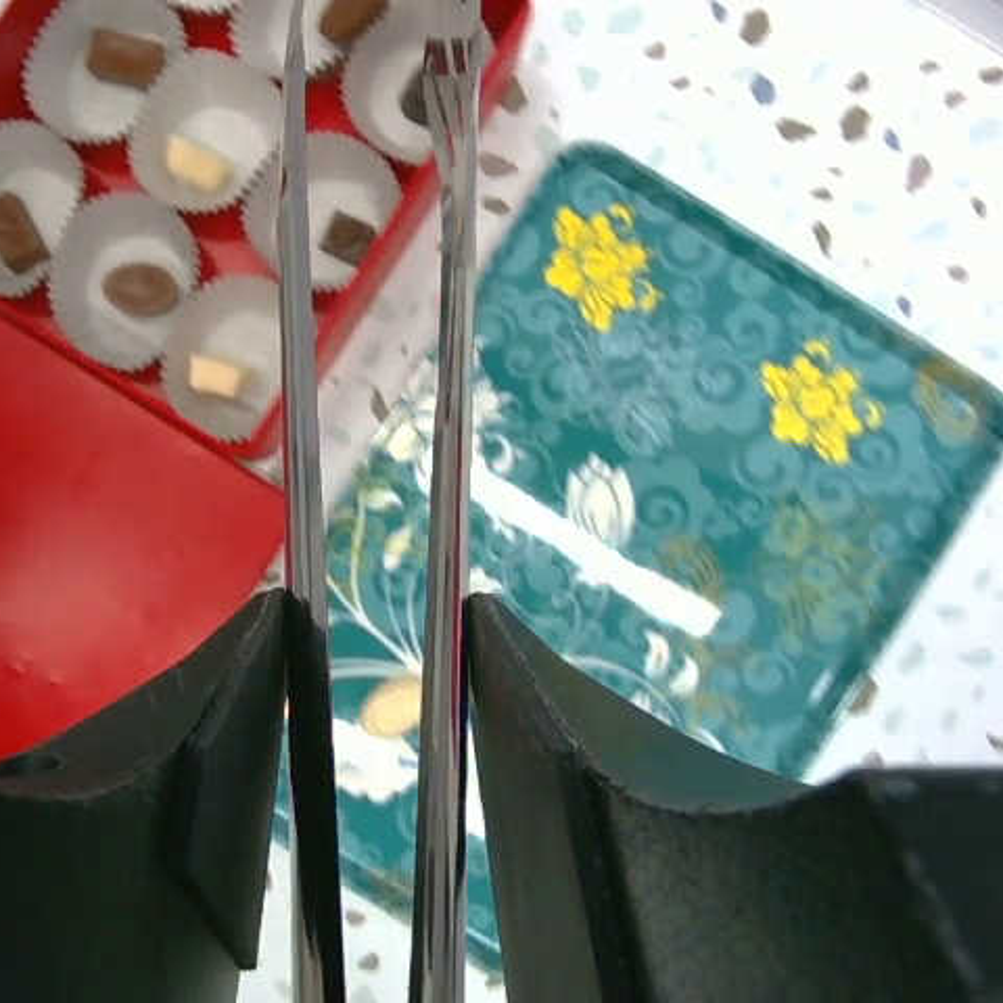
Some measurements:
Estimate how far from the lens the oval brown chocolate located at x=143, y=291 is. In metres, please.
0.39 metres.
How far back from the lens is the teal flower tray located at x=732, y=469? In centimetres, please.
41 centimetres.
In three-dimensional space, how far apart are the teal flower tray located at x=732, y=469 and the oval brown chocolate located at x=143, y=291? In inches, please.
12 inches.
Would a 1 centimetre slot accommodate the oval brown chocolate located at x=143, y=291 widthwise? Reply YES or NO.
NO.
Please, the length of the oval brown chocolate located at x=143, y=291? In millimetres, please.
36 millimetres.
